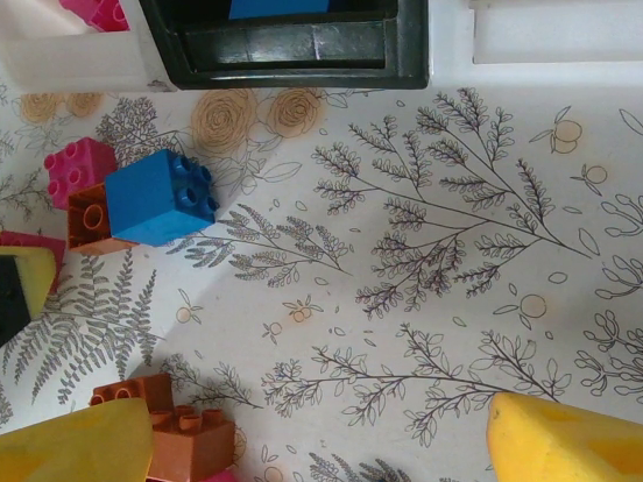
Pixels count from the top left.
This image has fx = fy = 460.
Which is further into the scene, the spot at pixel <240, 247> or the spot at pixel <578, 448>?
The spot at pixel <240, 247>.
10 cm — is the spot at pixel <285, 367> closer than that to the camera? Write 1 for yes and 0 for no.
0
Distance between the blue lego at <160, 195> and the spot at pixel <240, 247> please
Round it.
4 cm.
Compared with the spot at pixel <366, 475>, is the spot at pixel <191, 309> farther from the camera? Write 1 for yes and 0 for no.
1
Camera distance of the blue lego at <160, 195>? Round it.
21 cm.
How far does the camera sit from the spot at pixel <199, 255>? Round it.
23 cm.
camera to the spot at pixel <21, 107> distance pls
Round it.
30 cm.
